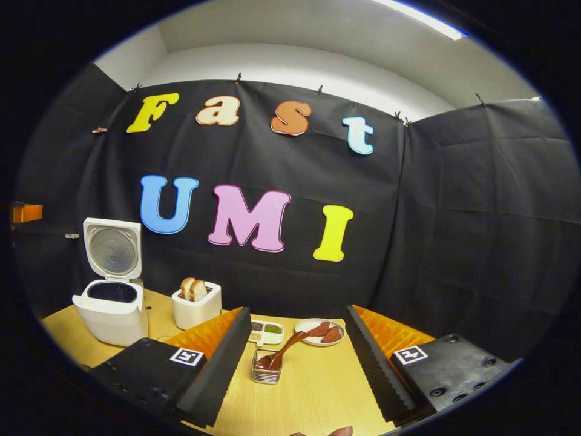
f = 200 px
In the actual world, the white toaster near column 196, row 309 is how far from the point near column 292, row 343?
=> about 33.4 cm
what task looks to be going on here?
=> some kind of kitchen table task
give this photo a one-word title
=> kitchenware
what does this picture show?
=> a fisheye view of a gripper over a wooden table with a white toaster, an open white rice cooker and some dishes, in front of a black curtain with colourful letters on it.
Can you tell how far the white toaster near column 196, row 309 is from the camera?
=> about 51.8 cm
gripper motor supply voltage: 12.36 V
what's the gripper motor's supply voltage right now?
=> 12.36 V
